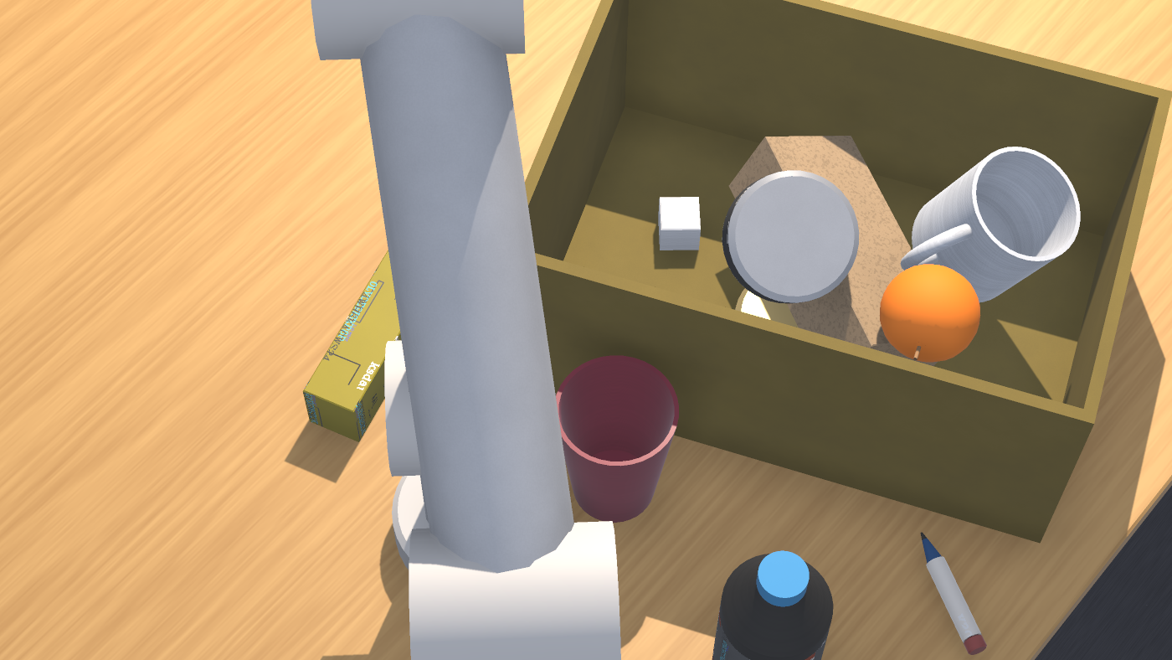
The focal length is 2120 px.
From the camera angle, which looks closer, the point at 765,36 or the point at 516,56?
the point at 765,36

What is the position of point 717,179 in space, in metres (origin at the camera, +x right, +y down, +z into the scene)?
(0.096, -0.110, 1.557)

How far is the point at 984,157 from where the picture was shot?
150.1 centimetres

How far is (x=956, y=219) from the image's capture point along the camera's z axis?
54.16 inches

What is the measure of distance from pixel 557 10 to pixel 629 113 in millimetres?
114

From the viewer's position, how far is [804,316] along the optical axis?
1419 mm

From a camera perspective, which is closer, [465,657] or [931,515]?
[465,657]

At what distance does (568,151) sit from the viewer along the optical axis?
142.2cm

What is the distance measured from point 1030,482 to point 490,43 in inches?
23.72

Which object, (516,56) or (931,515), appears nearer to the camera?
(931,515)

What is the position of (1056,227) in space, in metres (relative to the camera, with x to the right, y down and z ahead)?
(0.311, -0.068, 1.403)

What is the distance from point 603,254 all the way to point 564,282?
7.81 inches

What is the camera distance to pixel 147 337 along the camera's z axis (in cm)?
149.0

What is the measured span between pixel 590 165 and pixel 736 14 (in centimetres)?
15.4

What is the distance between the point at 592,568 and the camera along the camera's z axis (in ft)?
2.913

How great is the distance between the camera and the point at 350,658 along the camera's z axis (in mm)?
1369

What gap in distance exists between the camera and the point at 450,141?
879 mm
